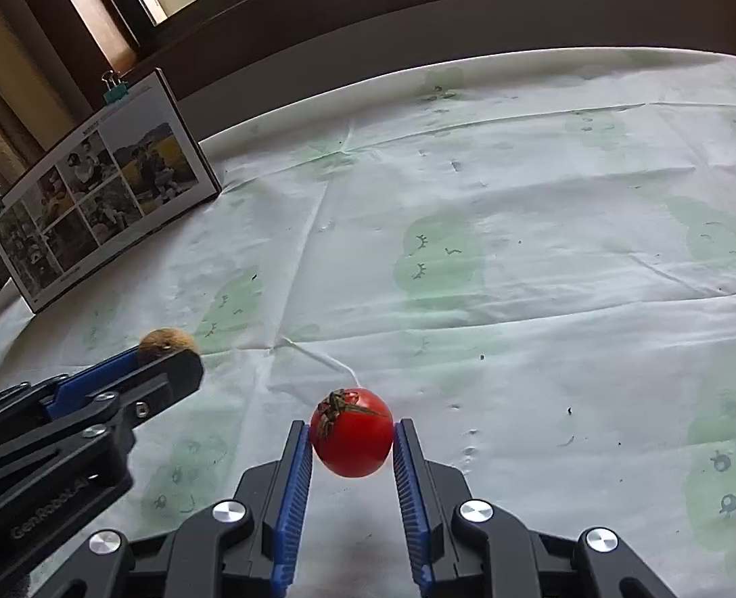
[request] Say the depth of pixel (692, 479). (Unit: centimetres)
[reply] about 9.5 cm
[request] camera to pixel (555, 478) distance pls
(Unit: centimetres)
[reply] about 11.6 cm
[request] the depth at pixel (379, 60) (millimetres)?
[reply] about 598 mm
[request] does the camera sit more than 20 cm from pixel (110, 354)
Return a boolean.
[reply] true
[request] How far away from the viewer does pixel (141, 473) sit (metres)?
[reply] about 0.176 m
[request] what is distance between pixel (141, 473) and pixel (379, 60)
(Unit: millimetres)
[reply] about 651 mm
